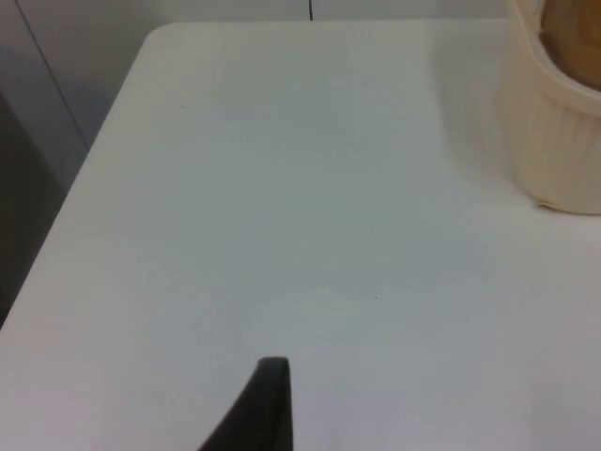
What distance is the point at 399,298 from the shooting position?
0.46 m

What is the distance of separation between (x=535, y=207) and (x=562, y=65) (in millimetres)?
128

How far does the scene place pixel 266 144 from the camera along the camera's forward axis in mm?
601

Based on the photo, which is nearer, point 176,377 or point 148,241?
point 176,377

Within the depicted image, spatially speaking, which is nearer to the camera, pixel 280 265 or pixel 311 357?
pixel 311 357

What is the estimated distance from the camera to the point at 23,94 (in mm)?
912

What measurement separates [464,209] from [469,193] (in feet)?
0.07

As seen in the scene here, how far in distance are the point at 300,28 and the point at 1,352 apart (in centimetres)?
52.0

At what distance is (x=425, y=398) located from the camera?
406mm

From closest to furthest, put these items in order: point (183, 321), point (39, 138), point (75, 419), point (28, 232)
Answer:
point (75, 419) → point (183, 321) → point (39, 138) → point (28, 232)

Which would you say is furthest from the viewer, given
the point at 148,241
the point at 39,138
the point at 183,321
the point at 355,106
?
the point at 39,138

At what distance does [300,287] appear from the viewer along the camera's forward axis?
47.6 cm

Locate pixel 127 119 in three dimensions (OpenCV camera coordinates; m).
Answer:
(-0.197, -0.129, 0.645)

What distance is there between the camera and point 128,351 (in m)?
0.45

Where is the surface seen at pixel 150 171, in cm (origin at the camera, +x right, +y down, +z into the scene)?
(-15.5, -6.5, 58.4)

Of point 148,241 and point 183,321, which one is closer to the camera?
point 183,321

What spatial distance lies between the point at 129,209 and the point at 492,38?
473mm

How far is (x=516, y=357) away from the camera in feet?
1.38

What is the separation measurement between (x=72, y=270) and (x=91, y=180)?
115 mm

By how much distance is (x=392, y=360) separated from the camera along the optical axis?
426 millimetres

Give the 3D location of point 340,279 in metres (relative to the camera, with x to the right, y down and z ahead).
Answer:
(0.030, 0.036, 0.478)

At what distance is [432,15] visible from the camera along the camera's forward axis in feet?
2.43

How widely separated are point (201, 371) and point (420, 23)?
52.9cm
